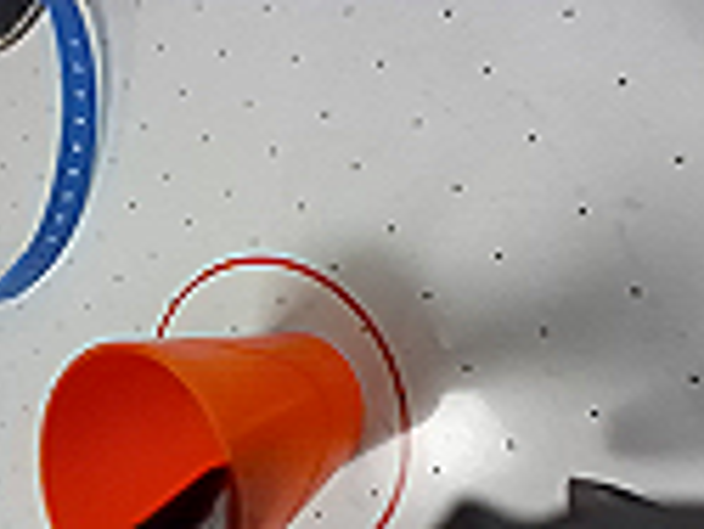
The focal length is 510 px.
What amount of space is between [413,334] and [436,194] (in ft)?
0.15

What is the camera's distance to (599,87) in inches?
5.68

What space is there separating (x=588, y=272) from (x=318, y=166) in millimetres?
96

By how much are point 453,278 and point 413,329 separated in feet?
0.07

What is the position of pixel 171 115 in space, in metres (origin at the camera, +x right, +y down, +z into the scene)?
(-0.079, -0.066, 0.219)

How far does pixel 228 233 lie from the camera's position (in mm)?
206

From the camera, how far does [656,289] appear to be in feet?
0.46

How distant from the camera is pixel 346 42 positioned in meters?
0.18

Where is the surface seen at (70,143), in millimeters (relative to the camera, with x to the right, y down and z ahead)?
(-130, -56, 229)

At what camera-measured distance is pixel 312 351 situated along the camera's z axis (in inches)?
6.71

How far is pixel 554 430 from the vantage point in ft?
0.49

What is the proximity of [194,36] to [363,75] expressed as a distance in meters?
0.09

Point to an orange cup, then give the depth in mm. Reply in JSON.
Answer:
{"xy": [199, 436], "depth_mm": 173}

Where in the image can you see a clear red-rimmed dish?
(380,351)

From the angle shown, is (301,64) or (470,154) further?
(301,64)

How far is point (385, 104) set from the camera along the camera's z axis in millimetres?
173

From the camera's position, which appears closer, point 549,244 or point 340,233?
point 549,244

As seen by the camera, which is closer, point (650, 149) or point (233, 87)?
point (650, 149)

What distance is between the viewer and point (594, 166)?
0.14 m
